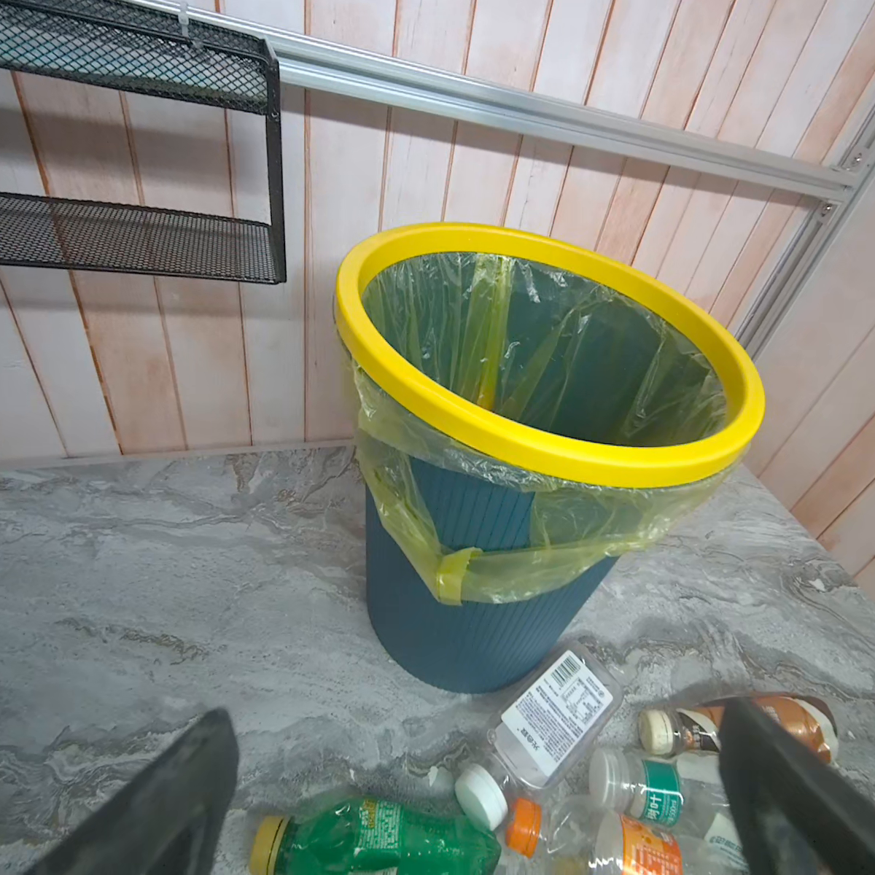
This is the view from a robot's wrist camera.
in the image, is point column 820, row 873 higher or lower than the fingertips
Lower
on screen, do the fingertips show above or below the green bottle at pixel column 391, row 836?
Above
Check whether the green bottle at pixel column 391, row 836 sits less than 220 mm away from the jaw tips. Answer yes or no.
No
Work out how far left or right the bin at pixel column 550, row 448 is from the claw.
Right: 35 mm
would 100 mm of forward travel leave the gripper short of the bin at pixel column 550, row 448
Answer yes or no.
Yes
